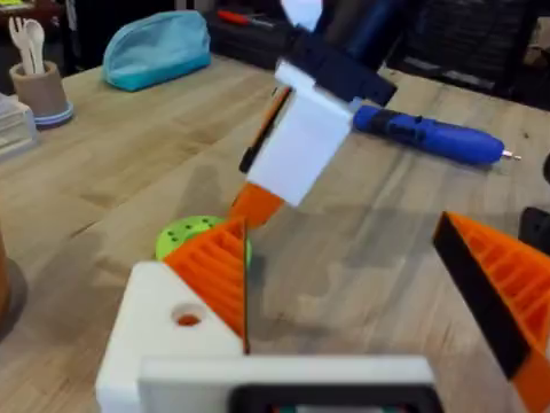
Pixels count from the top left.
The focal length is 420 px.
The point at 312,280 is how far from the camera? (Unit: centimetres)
Approximately 39 cm.
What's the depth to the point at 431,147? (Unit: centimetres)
Approximately 61 cm.
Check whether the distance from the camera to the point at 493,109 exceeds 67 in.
Nope.
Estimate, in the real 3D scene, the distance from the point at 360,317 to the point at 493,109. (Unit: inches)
Approximately 24 in.
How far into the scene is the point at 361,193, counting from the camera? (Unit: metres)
Approximately 0.52 m.
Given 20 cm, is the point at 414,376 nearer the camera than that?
Yep.
